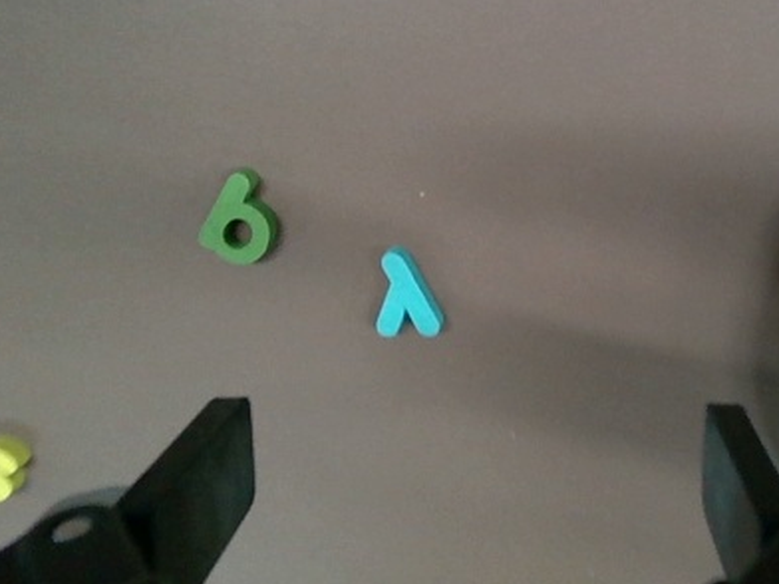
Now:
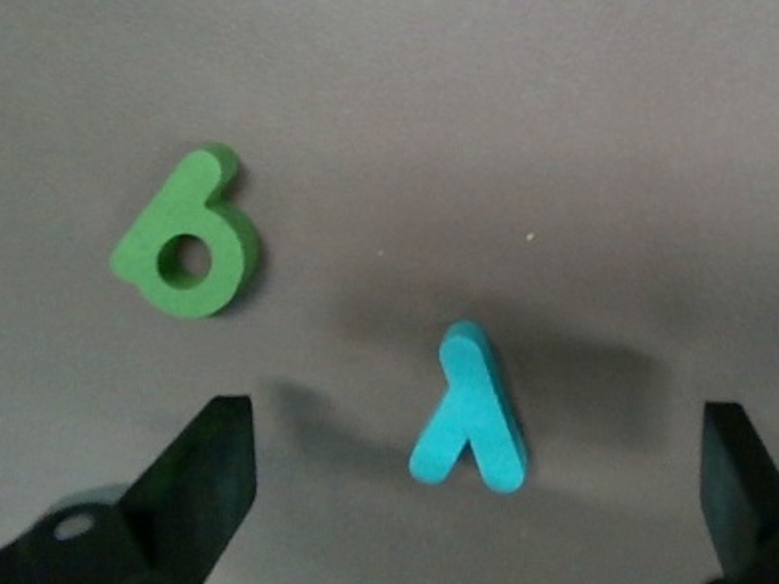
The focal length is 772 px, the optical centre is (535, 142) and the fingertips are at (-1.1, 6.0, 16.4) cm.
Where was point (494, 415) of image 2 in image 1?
[418, 295]
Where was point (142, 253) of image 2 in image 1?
[214, 232]
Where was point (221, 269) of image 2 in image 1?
[258, 236]
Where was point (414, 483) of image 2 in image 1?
[380, 337]
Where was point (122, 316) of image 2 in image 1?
[208, 269]
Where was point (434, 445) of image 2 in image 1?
[388, 316]
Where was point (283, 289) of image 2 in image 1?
[293, 241]
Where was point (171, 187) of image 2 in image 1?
[224, 195]
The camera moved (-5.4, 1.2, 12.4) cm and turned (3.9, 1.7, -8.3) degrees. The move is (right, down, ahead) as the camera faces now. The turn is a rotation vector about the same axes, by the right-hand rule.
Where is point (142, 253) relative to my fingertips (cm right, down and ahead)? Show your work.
Same point in image 1: (214, 232)
Lens distortion: small, but the shift is too small to rely on once the turn is undone
Estimated depth: about 15.1 cm
Right of the camera = (x - centre x) * depth / focal length = (142 - 535) * 15.1 / 772 = -7.7 cm
Down from the camera = (y - centre y) * depth / focal length = (253 - 142) * 15.1 / 772 = 2.2 cm
Offset = (right, down, depth) - fingertips = (-7.7, 2.2, 15.1) - (-1.1, 6.0, 16.4) = (-6.6, -3.8, -1.3) cm
Would the fingertips close on that exact spot? no
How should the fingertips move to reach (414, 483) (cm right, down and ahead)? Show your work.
Same point in image 1: (380, 337)
Lens distortion: small
Corrected for the turn = (380, 337) rotated by (-3.9, -1.7, 8.3) degrees = (322, 368)
Shift in y = 368 - 483 = -115 px
Pixels from centre = 368 - 142 = 226 px
Depth = (focal length * move down - pixels from centre * move ahead) / shift = (772 * 1.2 - 226 * 12.4) / (-115) = (926.4 - 2802.4) / (-115) = -1876 / (-115) = 16.3 cm
Right of the camera = (x - centre x) * depth / focal length = (414 - 535) * 16.3 / 772 = -2.6 cm
Down from the camera = (y - centre y) * depth / focal length = (483 - 142) * 16.3 / 772 = 7.2 cm
Offset = (right, down, depth) - fingertips = (-2.6, 7.2, 16.3) - (-1.1, 6.0, 16.4) = (-1.5, 1.2, -0.1) cm
Would the fingertips close on that exact spot? maybe
